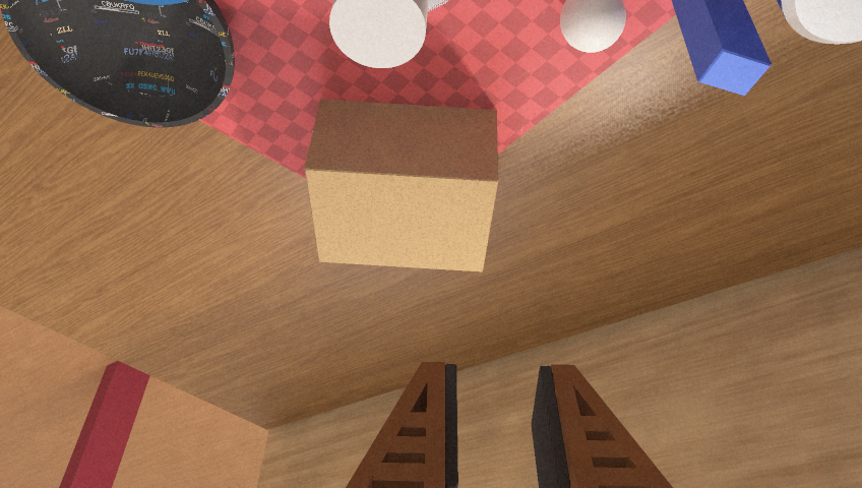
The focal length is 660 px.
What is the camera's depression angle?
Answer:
38°.
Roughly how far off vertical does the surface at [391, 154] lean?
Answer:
0°.
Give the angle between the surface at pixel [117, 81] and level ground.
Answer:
40°.
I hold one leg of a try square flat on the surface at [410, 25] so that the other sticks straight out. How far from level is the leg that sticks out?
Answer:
90°.
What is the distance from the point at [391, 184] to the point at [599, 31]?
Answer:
158 millimeters.
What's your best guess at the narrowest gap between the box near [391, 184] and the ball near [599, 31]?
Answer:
81 millimeters.
